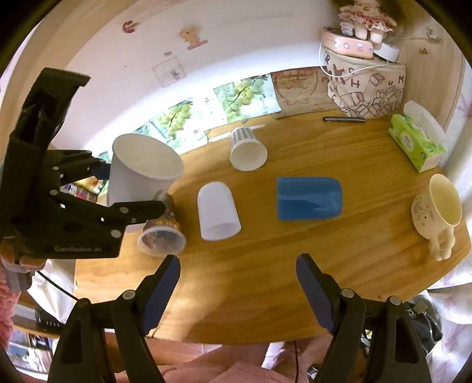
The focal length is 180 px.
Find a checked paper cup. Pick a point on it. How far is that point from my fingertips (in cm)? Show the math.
Where the fingertips would meet: pixel (240, 258), depth: about 12.9 cm
Checked paper cup: pixel (246, 147), depth: about 33.1 cm
Ahead = object depth - fingertip depth = 33.1 - 12.9 = 20.2 cm
Right of the fingertips: about 1.4 cm
Down from the fingertips: about -15.0 cm
Straight-line distance = sqrt(ahead^2 + right^2 + down^2) = sqrt(20.2^2 + 1.4^2 + (-15.0)^2) = 25.2 cm
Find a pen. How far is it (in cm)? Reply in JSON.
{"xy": [344, 119], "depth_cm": 35.1}
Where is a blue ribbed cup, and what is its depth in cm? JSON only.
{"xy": [308, 197], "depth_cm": 25.0}
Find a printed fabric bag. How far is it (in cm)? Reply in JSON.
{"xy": [366, 85], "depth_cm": 26.0}
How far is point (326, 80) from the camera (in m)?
0.382
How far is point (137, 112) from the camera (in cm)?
42.2
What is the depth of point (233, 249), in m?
0.310
